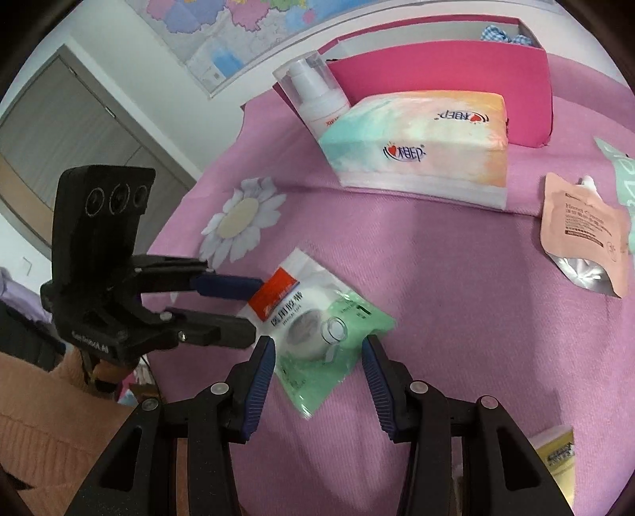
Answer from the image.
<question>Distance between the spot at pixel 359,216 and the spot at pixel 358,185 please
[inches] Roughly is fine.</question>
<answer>Best guess: 1in.</answer>
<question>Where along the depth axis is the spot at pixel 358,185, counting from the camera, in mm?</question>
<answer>I'd say 179mm.</answer>
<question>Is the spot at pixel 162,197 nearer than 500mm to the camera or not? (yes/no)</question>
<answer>no</answer>
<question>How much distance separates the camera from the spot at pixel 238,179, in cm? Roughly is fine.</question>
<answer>33cm from the camera.</answer>
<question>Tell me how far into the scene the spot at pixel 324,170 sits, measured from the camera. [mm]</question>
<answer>I'd estimate 229mm.</answer>
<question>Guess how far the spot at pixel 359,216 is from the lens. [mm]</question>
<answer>The camera is 175mm from the spot at pixel 359,216.</answer>
